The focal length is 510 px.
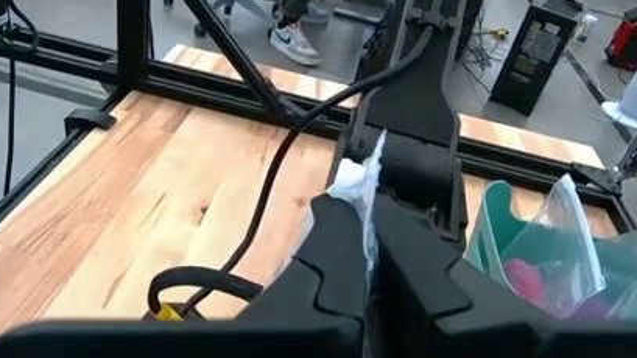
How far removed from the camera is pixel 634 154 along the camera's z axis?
1883 mm

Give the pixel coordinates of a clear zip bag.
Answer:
[547,256]

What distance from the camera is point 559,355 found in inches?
1.46

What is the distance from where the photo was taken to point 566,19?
2.32 meters

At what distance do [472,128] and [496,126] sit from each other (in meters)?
0.05

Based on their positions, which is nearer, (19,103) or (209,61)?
(209,61)

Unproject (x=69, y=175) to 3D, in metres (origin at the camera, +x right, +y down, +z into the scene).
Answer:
(-0.289, -0.005, 0.580)

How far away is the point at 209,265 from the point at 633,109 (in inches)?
111.52

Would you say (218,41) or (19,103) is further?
(19,103)

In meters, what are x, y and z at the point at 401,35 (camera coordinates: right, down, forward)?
(0.056, -0.098, 0.336)

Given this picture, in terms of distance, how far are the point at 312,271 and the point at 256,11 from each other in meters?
2.90

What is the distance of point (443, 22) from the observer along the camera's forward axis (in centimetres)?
33.9

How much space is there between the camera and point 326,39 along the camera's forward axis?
2838 mm

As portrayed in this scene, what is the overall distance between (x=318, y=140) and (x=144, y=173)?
0.847 feet

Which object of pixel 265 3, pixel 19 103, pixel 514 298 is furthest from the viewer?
pixel 265 3

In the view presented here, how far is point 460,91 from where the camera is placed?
2.66 m

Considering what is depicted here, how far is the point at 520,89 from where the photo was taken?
256.1cm

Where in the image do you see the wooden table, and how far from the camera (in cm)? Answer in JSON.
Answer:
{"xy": [150, 193], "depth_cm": 58.4}

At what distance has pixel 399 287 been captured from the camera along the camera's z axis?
0.246 ft
